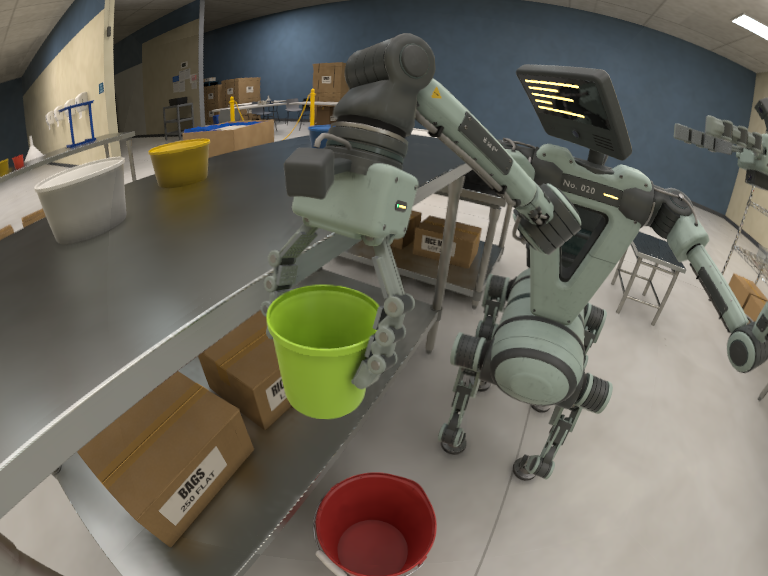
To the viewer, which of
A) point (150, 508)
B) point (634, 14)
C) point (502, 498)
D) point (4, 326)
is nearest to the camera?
point (4, 326)

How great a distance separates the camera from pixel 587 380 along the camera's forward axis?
777mm

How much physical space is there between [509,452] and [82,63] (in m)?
8.378

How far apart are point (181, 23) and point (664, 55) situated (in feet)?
39.845

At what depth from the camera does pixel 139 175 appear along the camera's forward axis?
4.447 metres

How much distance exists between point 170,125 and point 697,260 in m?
11.618

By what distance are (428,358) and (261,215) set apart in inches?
46.14

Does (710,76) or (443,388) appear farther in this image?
(710,76)

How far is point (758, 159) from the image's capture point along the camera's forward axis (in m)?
0.248

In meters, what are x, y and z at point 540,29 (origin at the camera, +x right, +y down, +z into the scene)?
(3.661, -6.047, 6.113)

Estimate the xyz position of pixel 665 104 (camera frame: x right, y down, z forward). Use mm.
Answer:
(6473, -4219, 5480)

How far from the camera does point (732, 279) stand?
1.933m

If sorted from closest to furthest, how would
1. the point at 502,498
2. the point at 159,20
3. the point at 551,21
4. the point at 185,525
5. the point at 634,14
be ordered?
the point at 185,525
the point at 502,498
the point at 634,14
the point at 551,21
the point at 159,20

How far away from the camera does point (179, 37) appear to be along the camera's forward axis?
677.8 cm

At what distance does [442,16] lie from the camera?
6965 mm

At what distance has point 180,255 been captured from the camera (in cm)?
41.2

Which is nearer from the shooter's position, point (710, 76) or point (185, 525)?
point (185, 525)

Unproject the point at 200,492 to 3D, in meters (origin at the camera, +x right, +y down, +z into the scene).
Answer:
(-0.423, 0.471, 0.640)

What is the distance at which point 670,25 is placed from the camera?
4.096m

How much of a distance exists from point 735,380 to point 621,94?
297.52 inches

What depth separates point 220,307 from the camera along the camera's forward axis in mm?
332

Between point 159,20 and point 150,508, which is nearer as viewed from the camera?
point 150,508

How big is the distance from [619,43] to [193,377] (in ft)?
30.970
